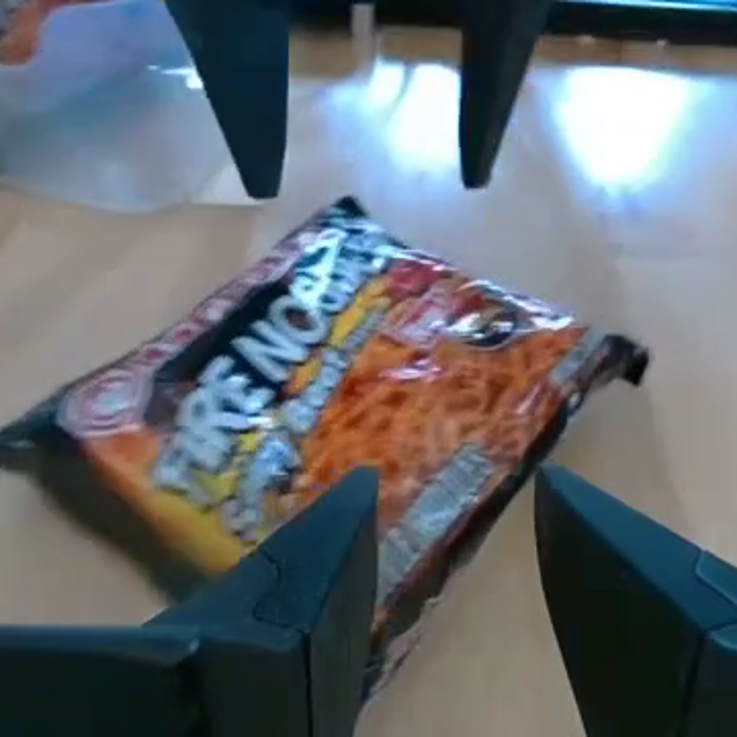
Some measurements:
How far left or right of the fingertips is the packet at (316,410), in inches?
1.1 in to the left
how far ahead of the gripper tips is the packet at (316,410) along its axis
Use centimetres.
5.3 cm
